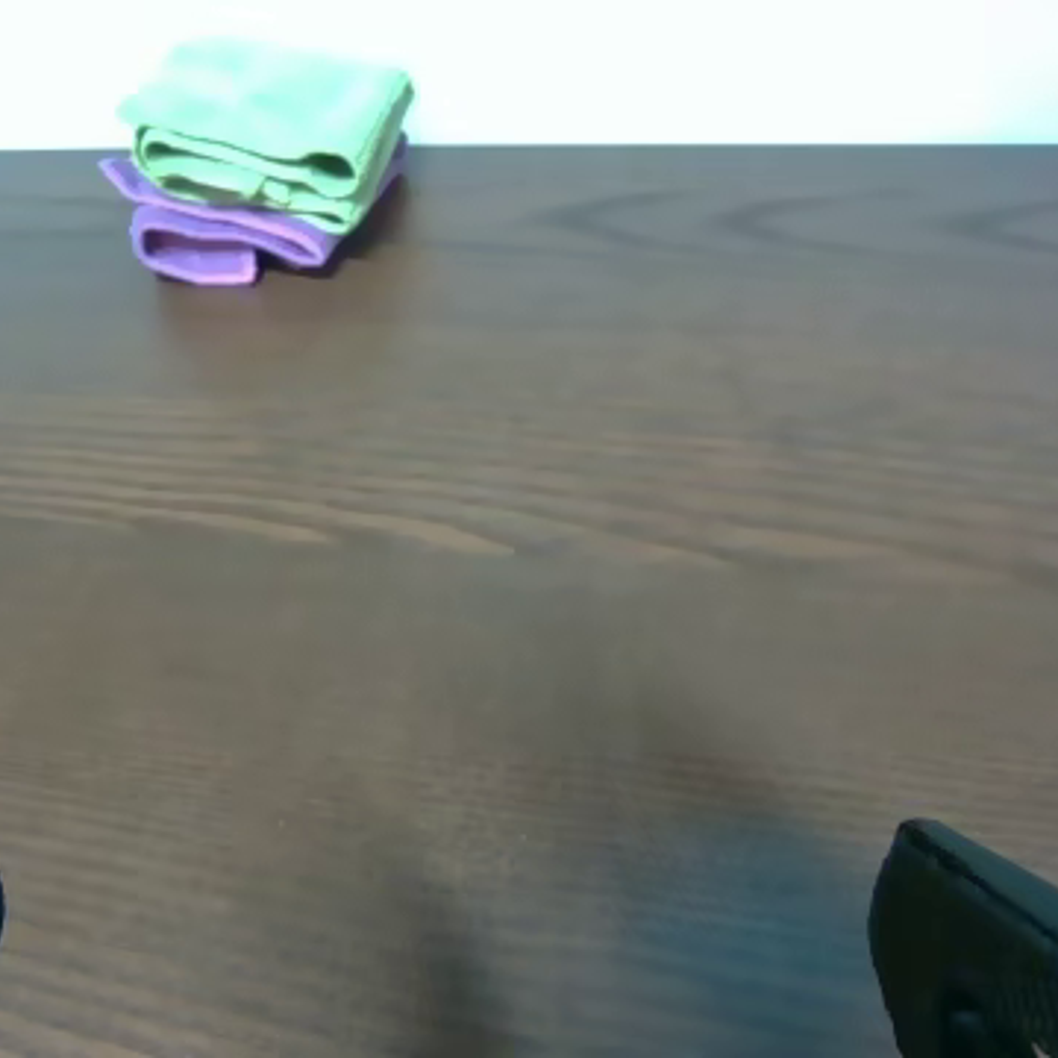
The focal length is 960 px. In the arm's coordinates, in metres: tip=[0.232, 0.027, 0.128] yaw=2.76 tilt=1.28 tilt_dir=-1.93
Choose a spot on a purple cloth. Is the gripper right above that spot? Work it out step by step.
Purple cloth: pixel (201, 239)
Going straight down, the gripper lands: below the picture
Offset right in the picture ≈ -0.121 m
Offset up in the picture ≈ 0.395 m
Picture right, in the arm's axes = (cos(yaw), sin(yaw)) = (cos(2.76), sin(2.76)) = (-0.928, 0.372)
Picture up, in the arm's axes = (-sin(yaw), cos(yaw)) = (-0.372, -0.928)
Move = offset right * picture right + offset up * picture up = -0.121 * (-0.928, 0.372) + 0.395 * (-0.372, -0.928) = (-0.035, -0.412) m
Target = tip + move = (0.232, 0.027) + (-0.035, -0.412) = (0.197, -0.385) m
Length of the move = sqrt((-0.035)^2 + (-0.412)^2) = 0.413 m
Lined up (within 0.02 m)? 0.413 >= 0.02, so no
